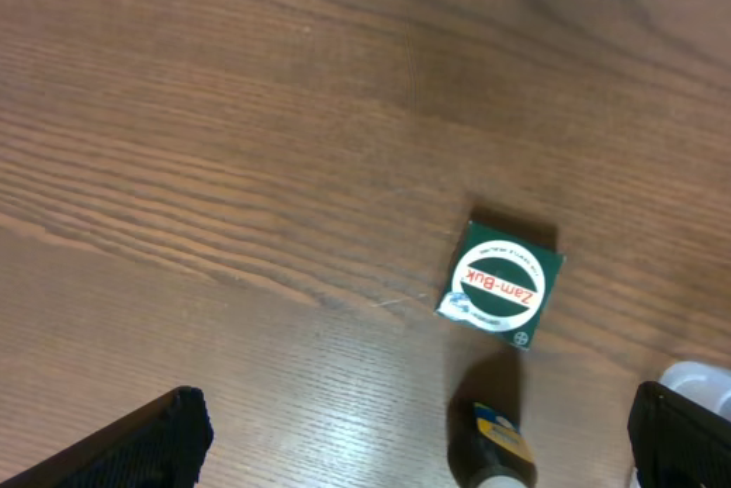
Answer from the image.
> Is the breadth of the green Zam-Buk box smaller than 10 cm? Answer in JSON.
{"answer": true}
